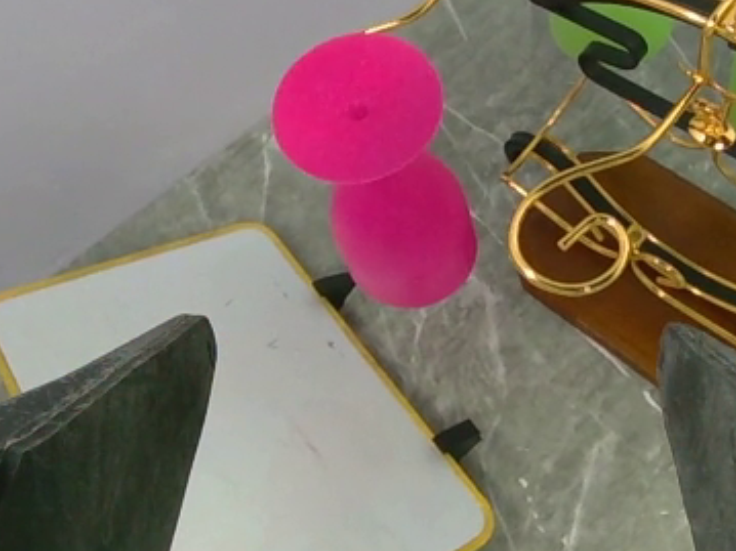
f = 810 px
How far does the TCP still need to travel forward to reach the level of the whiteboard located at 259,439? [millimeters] 139 millimeters
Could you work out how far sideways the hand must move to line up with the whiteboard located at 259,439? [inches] 4.5 inches to the left
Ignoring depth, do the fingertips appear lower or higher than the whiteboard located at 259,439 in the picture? higher
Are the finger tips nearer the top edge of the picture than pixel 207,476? yes
